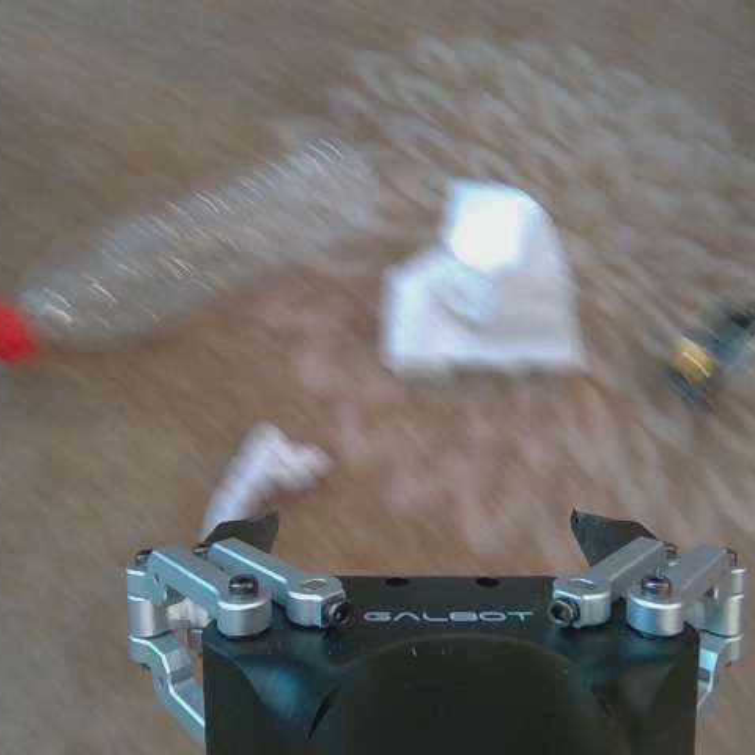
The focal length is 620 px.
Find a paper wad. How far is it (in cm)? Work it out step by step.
Location: (482, 291)
Edge pixels: (480, 182), (482, 368)
Size in the image = √((482 - 480)² + (368 - 182)²) = 186 px
True size ≈ 12.2 cm
Distance = focal length · true size / size in the image = 620 · 12.2 / 186 = 40.7 cm
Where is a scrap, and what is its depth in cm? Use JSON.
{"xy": [271, 469], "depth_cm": 33.9}
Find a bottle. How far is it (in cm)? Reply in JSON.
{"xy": [186, 254], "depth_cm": 34.3}
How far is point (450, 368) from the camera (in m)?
0.40
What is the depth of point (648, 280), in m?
0.45
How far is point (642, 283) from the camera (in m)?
0.45
